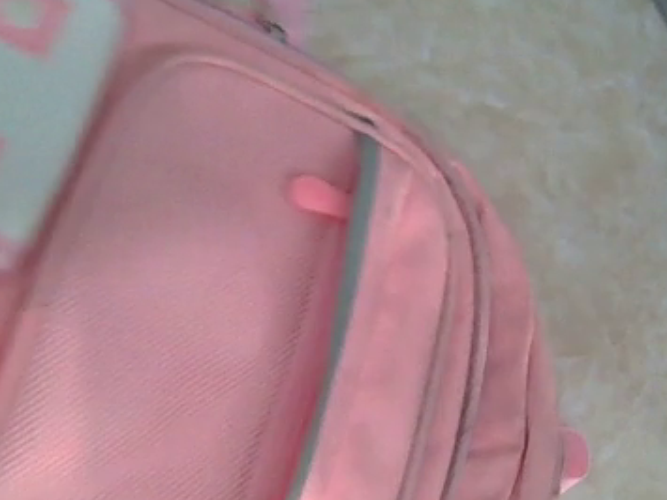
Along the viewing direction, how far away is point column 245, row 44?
Approximately 31.3 cm.
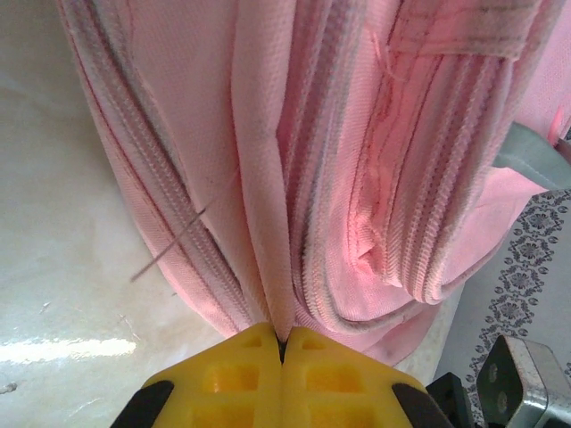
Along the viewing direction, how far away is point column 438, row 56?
Approximately 7.4 cm.
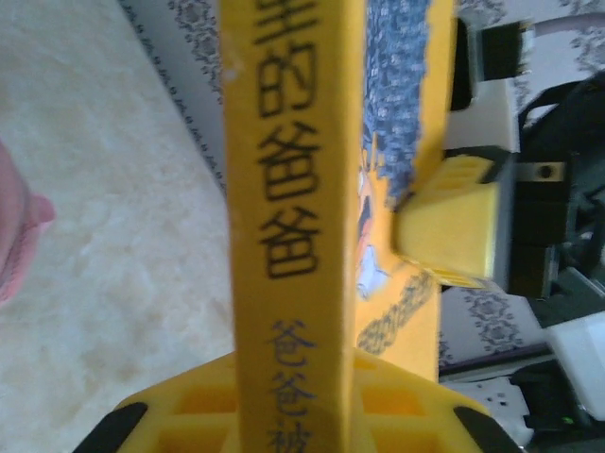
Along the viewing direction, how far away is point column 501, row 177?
Approximately 13.0 cm.
